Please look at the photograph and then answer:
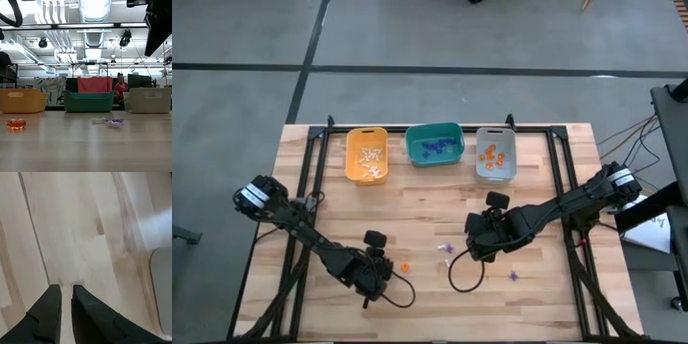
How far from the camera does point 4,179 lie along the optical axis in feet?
0.735

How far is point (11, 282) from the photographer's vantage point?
0.223m

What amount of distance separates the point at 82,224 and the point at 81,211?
0.016 metres

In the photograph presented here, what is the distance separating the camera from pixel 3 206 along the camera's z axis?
8.76 inches

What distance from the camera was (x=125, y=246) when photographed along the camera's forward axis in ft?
0.977

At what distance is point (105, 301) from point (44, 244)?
0.103 m

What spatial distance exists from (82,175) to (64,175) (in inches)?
0.94

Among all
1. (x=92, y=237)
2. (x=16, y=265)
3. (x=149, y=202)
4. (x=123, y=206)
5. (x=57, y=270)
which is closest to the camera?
(x=16, y=265)

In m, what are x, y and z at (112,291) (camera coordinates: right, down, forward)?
(0.031, 0.042, 0.285)

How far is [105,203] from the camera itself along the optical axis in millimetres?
286

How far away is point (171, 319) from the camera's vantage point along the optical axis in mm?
299

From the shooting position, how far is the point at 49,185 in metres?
0.249

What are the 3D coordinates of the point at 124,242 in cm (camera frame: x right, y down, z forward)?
(4.8, -1.9, 29.7)

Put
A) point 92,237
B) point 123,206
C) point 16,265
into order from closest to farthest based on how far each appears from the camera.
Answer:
1. point 16,265
2. point 92,237
3. point 123,206

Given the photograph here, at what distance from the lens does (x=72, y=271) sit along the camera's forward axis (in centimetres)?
25.9

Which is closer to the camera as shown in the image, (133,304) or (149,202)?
(133,304)

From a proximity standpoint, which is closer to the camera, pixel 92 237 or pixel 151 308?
pixel 92 237

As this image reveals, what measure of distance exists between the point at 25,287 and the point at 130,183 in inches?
7.56

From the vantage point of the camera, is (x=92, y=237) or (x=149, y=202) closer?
(x=92, y=237)

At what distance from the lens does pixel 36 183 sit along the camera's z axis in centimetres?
24.1

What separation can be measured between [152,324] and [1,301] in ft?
0.666

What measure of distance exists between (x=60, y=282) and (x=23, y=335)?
19.3cm

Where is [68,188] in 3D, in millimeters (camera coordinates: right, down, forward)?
(-21, -80, 261)
